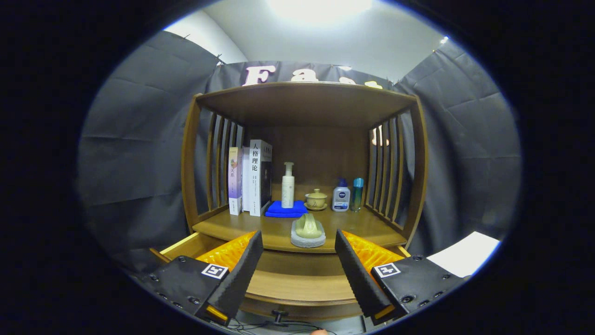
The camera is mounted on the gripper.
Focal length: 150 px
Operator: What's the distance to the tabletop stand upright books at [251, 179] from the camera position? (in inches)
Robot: 17.4 in
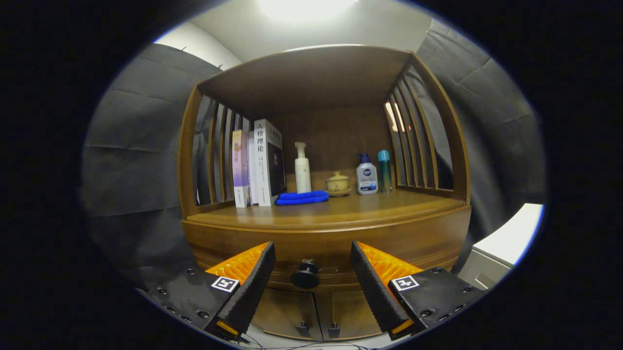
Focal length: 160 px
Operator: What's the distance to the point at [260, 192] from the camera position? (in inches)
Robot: 15.6 in
